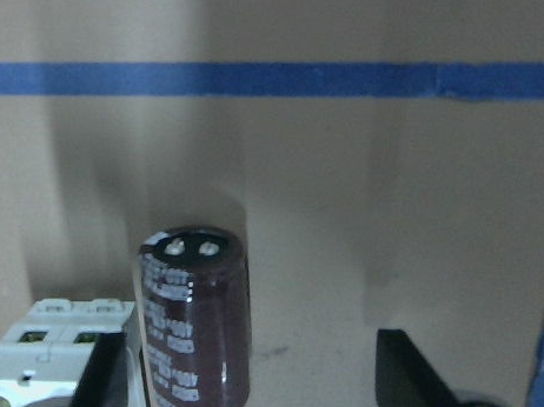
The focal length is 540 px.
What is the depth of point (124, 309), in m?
0.185
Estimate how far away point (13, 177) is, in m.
0.178
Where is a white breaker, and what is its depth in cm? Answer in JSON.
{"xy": [48, 371], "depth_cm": 15.9}
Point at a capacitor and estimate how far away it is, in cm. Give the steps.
Position in the image: (192, 328)
Endpoints: (141, 329), (250, 322)
Apparent span = √((250 − 141)² + (329 − 322)²) = 109 px
Actual span ≈ 3.5 cm
Depth = focal length × actual span / apparent span = 540 × 3.5 / 109 = 17.3 cm
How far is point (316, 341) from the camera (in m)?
0.187
